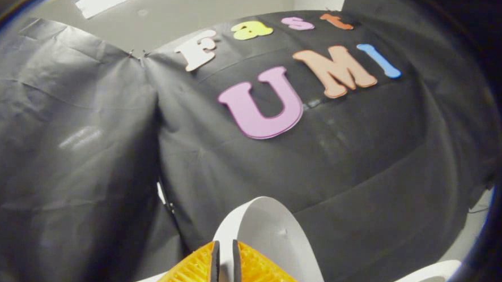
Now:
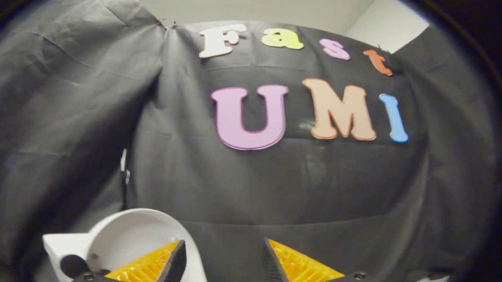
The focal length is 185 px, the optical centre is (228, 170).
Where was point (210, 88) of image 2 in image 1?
[214, 94]
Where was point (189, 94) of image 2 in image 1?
[196, 108]
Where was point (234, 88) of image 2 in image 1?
[237, 85]
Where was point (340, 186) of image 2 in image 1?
[375, 136]
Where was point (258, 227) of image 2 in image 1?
[323, 203]
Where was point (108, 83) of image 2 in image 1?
[112, 119]
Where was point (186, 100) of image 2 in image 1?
[196, 114]
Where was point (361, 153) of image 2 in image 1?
[374, 98]
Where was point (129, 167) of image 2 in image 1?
[170, 198]
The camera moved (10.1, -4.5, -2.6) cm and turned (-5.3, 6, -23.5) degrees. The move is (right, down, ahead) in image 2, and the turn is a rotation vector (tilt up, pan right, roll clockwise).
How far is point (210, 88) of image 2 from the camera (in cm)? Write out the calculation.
Same point in image 1: (214, 94)
Lens distortion: too large to triangulate
Depth by eye: about 69.2 cm
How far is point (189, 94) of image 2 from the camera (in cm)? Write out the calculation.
Same point in image 1: (196, 108)
Lens distortion: too large to triangulate
Depth by eye: about 69.5 cm
